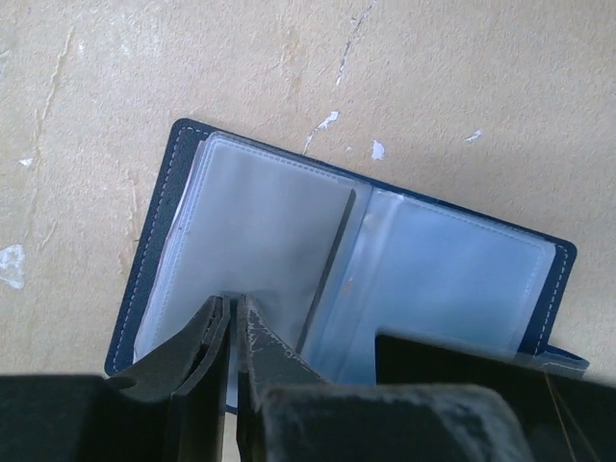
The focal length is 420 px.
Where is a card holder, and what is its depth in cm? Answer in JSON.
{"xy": [360, 257], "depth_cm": 15.3}
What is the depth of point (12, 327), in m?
0.166
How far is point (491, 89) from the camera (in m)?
0.154
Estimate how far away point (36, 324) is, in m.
0.165
